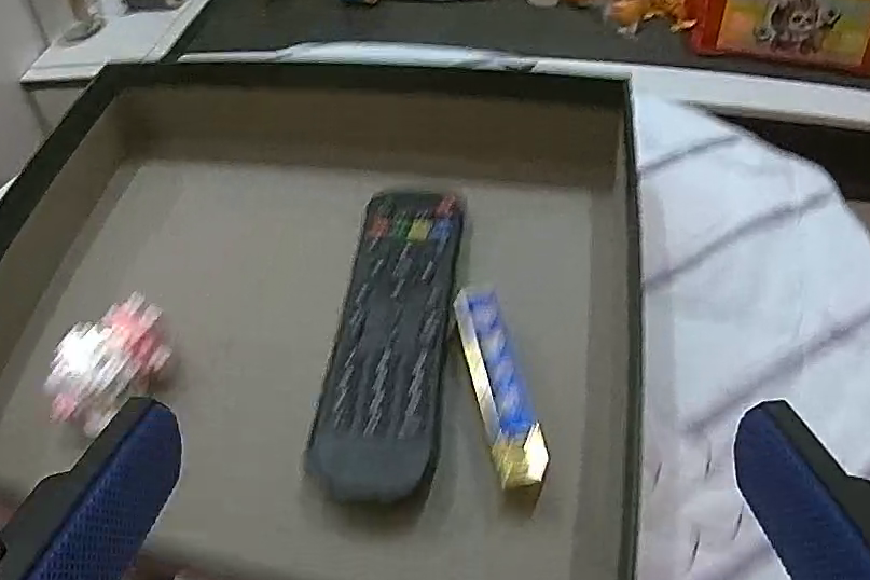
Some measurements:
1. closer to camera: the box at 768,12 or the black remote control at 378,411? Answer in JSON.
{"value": "black remote control"}
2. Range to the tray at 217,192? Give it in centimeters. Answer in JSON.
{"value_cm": 33.1}
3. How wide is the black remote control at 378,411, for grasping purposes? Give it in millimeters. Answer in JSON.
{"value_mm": 43}
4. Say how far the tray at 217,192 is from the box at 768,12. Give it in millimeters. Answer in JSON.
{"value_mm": 859}
